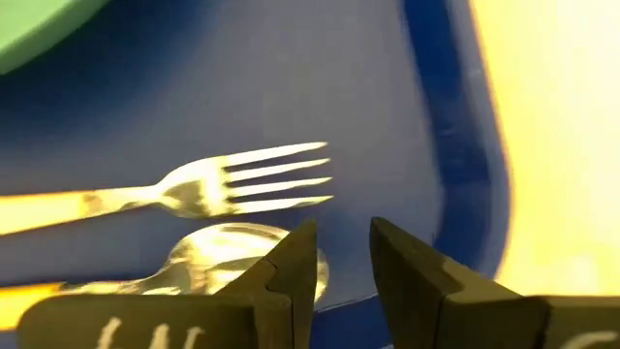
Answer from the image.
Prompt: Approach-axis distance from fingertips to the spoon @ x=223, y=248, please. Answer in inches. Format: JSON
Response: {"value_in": 0.5}

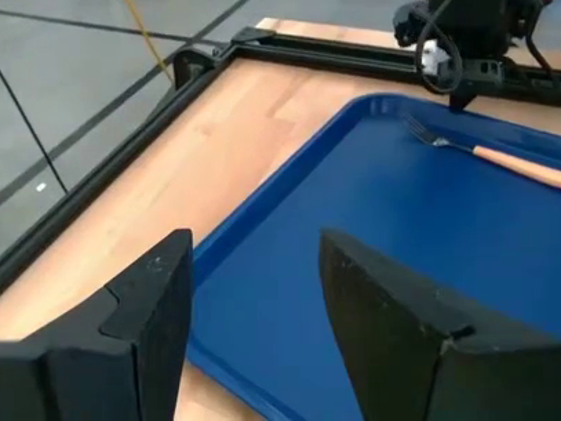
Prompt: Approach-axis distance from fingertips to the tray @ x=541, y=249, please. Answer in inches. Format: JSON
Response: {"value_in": 10.2}

